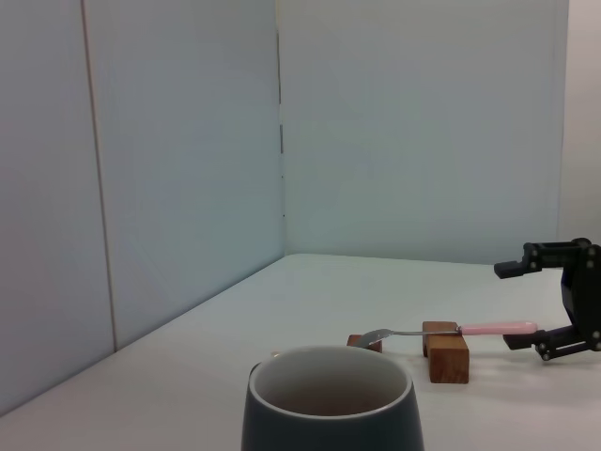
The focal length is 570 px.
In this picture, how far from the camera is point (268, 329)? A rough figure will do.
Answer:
It's roughly 60cm from the lens.
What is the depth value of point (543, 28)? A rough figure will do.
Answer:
Roughly 75cm from the viewpoint.
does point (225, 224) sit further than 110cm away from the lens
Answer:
no
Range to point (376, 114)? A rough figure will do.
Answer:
Point (376, 114) sits about 85cm away.
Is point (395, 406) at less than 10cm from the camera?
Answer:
no
